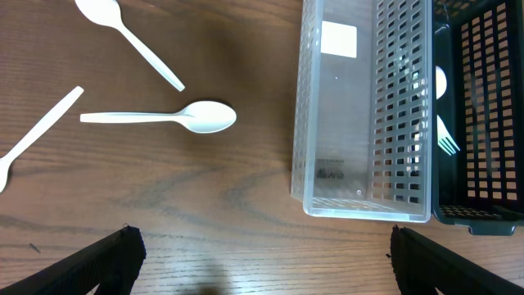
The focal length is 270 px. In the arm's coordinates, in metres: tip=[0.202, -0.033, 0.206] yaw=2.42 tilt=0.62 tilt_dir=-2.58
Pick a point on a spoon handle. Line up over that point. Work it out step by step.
Spoon handle: pixel (150, 56)
Where the gripper would land: (224, 201)
Error right in the picture ≈ -0.091 m
Error up in the picture ≈ 0.164 m
Picture right, in the arm's axes = (cos(yaw), sin(yaw)) = (cos(2.42), sin(2.42)) = (-0.751, 0.661)
Picture up, in the arm's axes = (-sin(yaw), cos(yaw)) = (-0.661, -0.751)
Move = error right × picture right + error up × picture up = -0.091 × (-0.751, 0.661) + 0.164 × (-0.661, -0.751) = (-0.040, -0.183) m
New position = tip + move = (0.202, -0.033) + (-0.040, -0.183) = (0.162, -0.216) m
Distance to move = √((-0.040)² + (-0.183)²) = 0.187 m
Lined up to begin with (within 0.02 m)? 0.187 ≥ 0.02, so no
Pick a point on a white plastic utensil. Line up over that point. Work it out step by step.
White plastic utensil: pixel (57, 111)
Where the gripper would land: (224, 201)
Error right in the picture ≈ -0.181 m
Error up in the picture ≈ 0.094 m
Picture right, in the arm's axes = (cos(yaw), sin(yaw)) = (cos(2.42), sin(2.42)) = (-0.751, 0.661)
Picture up, in the arm's axes = (-sin(yaw), cos(yaw)) = (-0.661, -0.751)
Move = error right × picture right + error up × picture up = -0.181 × (-0.751, 0.661) + 0.094 × (-0.661, -0.751) = (0.074, -0.190) m
New position = tip + move = (0.202, -0.033) + (0.074, -0.190) = (0.276, -0.223) m
Distance to move = √(0.074² + (-0.190)²) = 0.204 m
Lined up to begin with (within 0.02 m)? 0.204 ≥ 0.02, so no
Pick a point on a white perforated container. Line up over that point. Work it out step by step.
White perforated container: pixel (363, 146)
Where the gripper would land: (224, 201)
Error right in the picture ≈ 0.177 m
Error up in the picture ≈ 0.070 m
Picture right, in the arm's axes = (cos(yaw), sin(yaw)) = (cos(2.42), sin(2.42)) = (-0.751, 0.661)
Picture up, in the arm's axes = (-sin(yaw), cos(yaw)) = (-0.661, -0.751)
Move = error right × picture right + error up × picture up = 0.177 × (-0.751, 0.661) + 0.070 × (-0.661, -0.751) = (-0.179, 0.064) m
New position = tip + move = (0.202, -0.033) + (-0.179, 0.064) = (0.023, 0.031) m
Distance to move = √((-0.179)² + 0.064²) = 0.190 m
Lined up to begin with (within 0.02 m)? 0.190 ≥ 0.02, so no
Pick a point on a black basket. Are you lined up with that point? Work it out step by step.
Black basket: pixel (477, 188)
Where the gripper would land: (224, 201)
Error right in the picture ≈ 0.315 m
Error up in the picture ≈ 0.016 m
Picture right, in the arm's axes = (cos(yaw), sin(yaw)) = (cos(2.42), sin(2.42)) = (-0.751, 0.661)
Picture up, in the arm's axes = (-sin(yaw), cos(yaw)) = (-0.661, -0.751)
Move = error right × picture right + error up × picture up = 0.315 × (-0.751, 0.661) + 0.016 × (-0.661, -0.751) = (-0.247, 0.196) m
New position = tip + move = (0.202, -0.033) + (-0.247, 0.196) = (-0.045, 0.163) m
Distance to move = √((-0.247)² + 0.196²) = 0.315 m
Lined up (within 0.02 m)? 0.315 ≥ 0.02, so no
